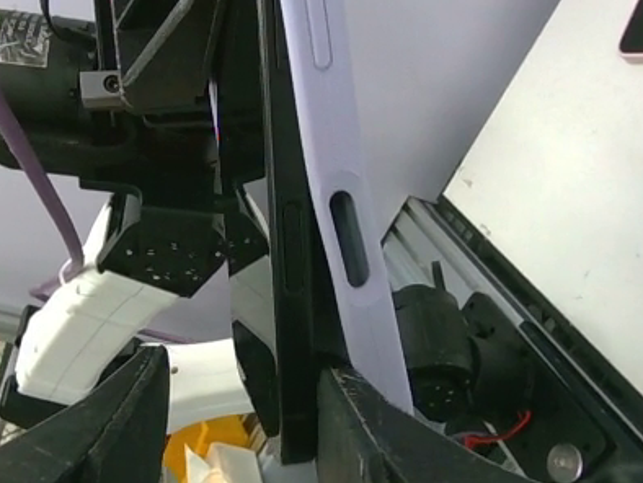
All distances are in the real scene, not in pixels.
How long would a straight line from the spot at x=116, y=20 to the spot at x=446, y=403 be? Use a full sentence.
Between the spot at x=116, y=20 and the spot at x=446, y=403, the distance is 0.373 m.
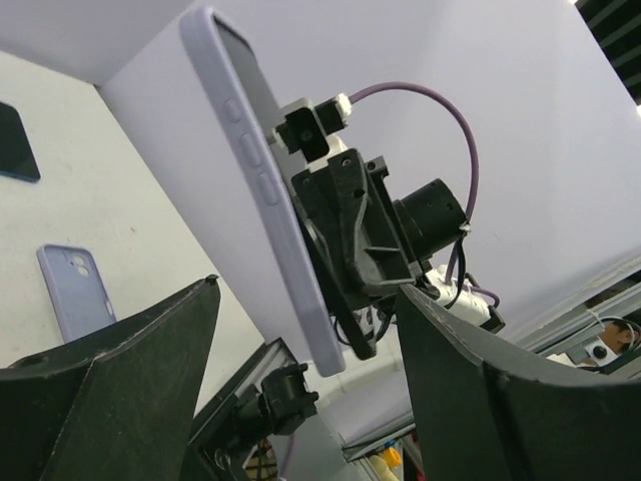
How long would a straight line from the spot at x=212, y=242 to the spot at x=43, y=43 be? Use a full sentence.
Between the spot at x=212, y=242 and the spot at x=43, y=43, the distance is 0.500 m.
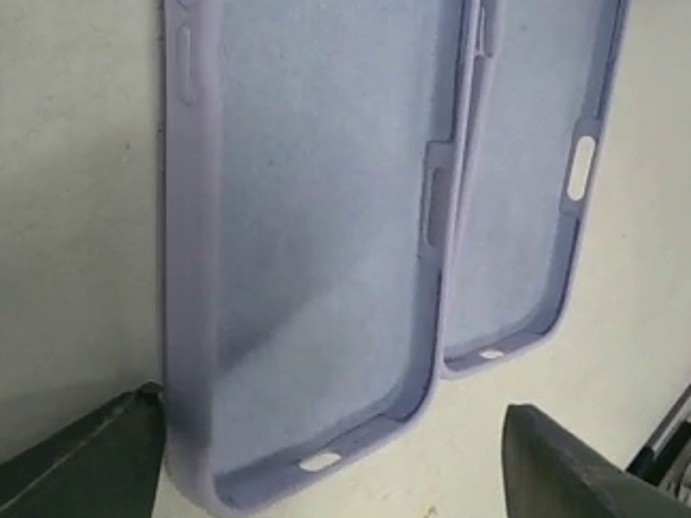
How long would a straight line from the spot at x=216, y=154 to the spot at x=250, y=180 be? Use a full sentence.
Between the spot at x=216, y=154 and the spot at x=250, y=180, the distance is 0.017 m.
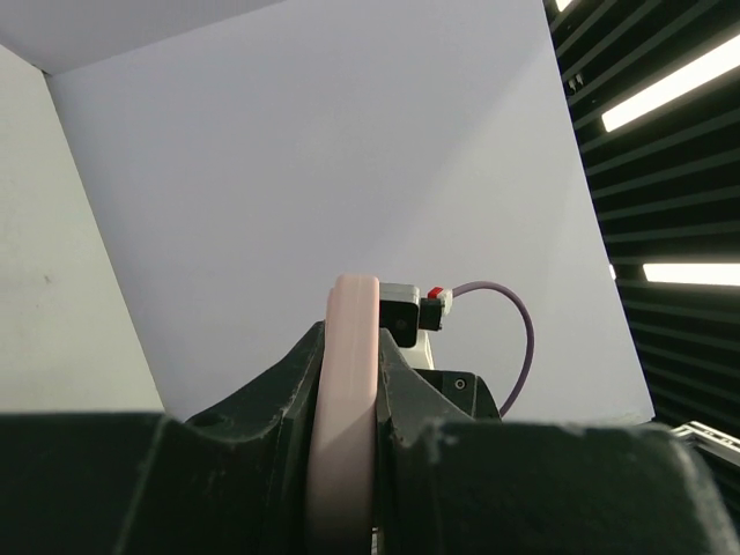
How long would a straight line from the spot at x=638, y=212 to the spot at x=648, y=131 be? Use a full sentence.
Between the spot at x=638, y=212 and the spot at x=648, y=131, the distance is 0.482 m.
